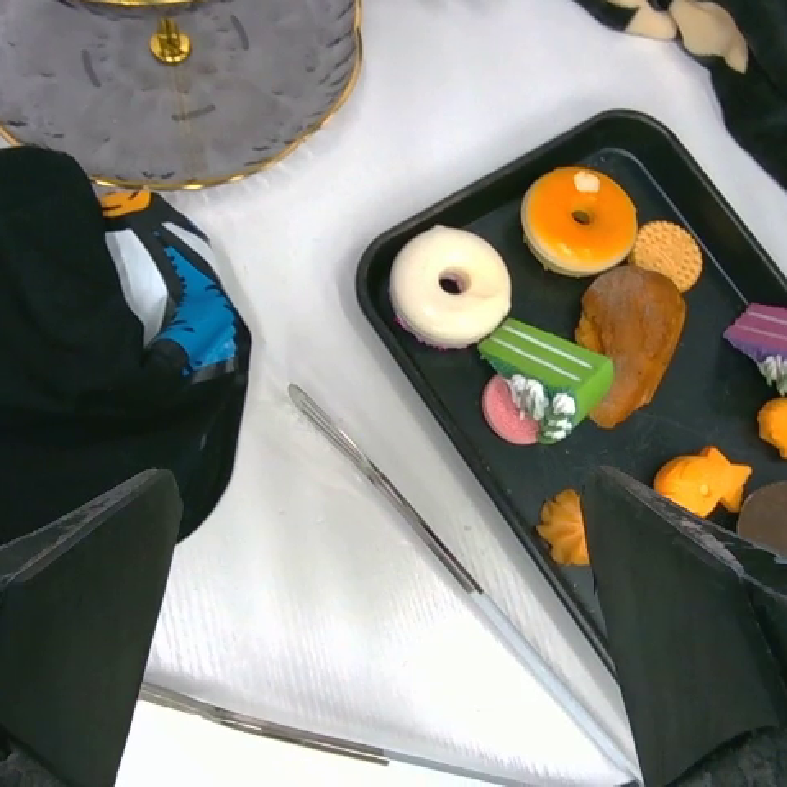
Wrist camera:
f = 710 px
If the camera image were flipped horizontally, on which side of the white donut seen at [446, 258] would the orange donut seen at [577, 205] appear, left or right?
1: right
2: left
2
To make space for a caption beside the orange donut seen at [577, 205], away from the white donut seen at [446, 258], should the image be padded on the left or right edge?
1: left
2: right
2
